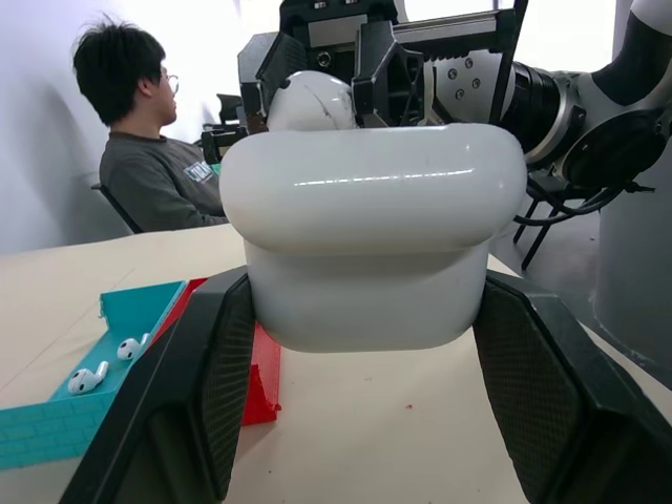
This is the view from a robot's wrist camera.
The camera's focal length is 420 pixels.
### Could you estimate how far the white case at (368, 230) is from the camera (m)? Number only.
0.071

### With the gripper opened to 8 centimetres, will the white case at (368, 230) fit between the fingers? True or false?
True.

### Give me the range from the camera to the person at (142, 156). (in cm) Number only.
95.8

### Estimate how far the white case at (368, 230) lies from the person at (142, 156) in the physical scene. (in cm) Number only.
101.8

